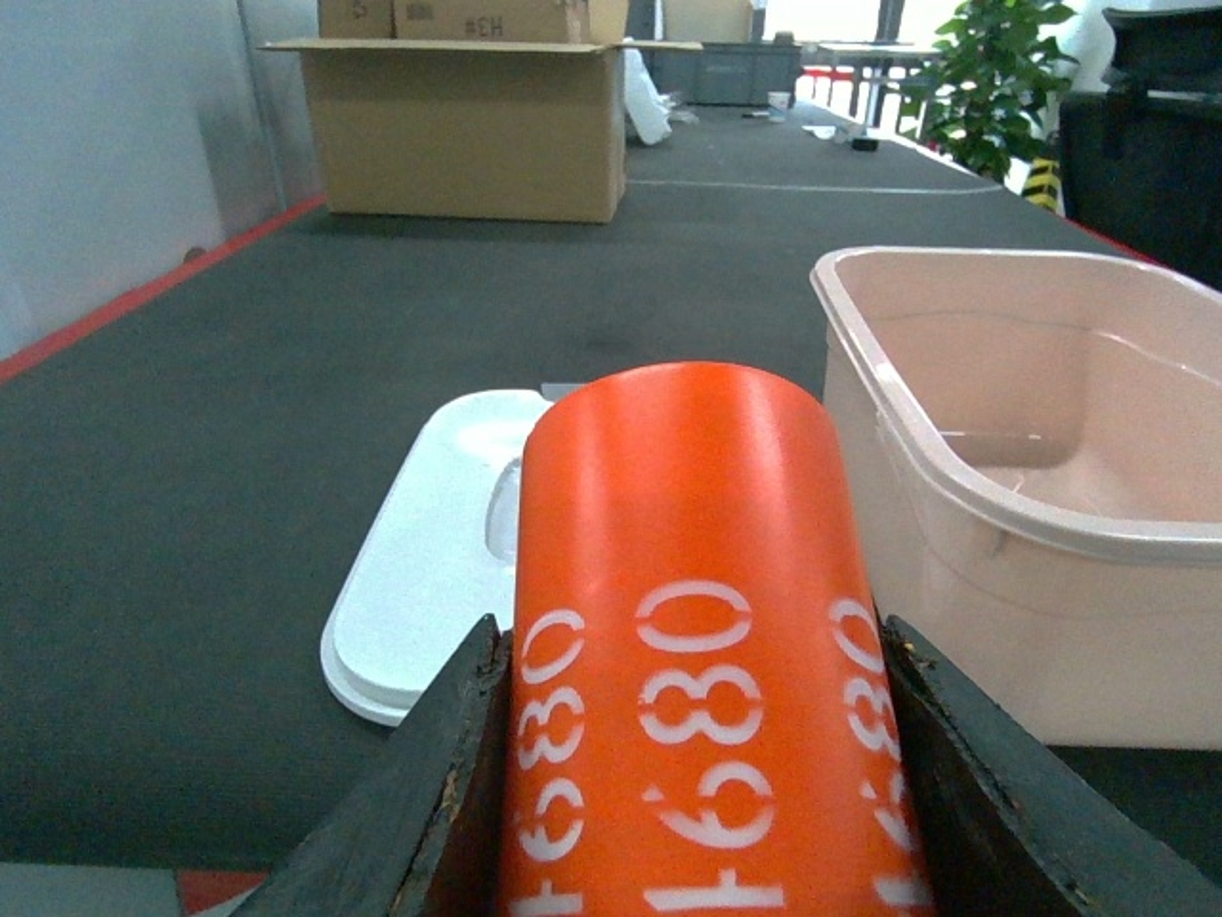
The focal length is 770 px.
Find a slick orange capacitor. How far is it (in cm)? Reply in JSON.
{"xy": [690, 629], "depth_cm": 7.6}
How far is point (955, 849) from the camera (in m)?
0.073
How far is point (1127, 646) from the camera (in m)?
0.291
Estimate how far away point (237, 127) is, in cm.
113.3
